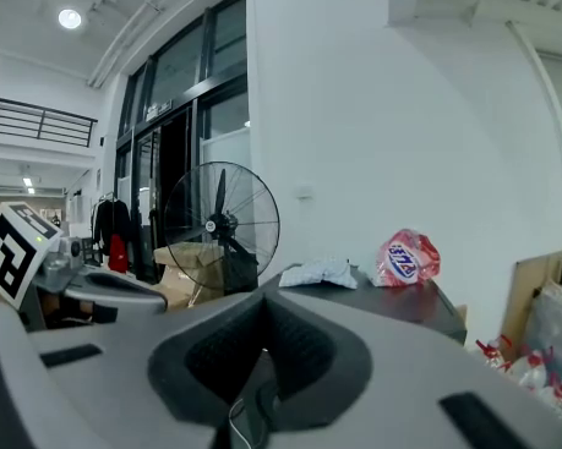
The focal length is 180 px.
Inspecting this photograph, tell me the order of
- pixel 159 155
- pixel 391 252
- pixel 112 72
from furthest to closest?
pixel 112 72, pixel 159 155, pixel 391 252

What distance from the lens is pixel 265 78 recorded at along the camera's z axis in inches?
47.41

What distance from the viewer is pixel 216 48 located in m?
1.847

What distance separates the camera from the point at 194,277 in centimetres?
136.8

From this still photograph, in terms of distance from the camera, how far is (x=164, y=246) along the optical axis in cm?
223.4

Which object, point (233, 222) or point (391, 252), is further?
point (233, 222)

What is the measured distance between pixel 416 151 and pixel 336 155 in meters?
0.484

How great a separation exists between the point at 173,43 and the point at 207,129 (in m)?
2.562

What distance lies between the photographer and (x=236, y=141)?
170.9cm

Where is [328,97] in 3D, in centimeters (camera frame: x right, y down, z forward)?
(33.7, -83.6, 105.0)

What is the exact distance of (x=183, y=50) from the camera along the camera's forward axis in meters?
2.065

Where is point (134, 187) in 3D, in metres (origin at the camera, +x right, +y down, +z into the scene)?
(-2.406, -0.552, 2.446)

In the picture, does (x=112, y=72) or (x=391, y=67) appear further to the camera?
(x=112, y=72)

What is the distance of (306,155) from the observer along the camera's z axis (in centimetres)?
115.6

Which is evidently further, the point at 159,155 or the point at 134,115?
the point at 134,115

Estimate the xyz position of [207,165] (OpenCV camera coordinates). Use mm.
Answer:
(-452, -359, 1043)

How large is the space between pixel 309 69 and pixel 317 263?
1317 millimetres

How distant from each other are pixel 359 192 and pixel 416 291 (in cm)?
67.8

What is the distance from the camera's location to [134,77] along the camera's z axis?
2.659 m

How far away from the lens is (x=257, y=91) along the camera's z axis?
123.3 centimetres

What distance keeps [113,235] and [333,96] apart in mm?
3259

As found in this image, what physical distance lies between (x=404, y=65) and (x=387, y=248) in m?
1.202

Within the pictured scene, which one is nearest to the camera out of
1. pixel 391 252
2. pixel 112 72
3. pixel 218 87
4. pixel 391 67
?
pixel 391 252
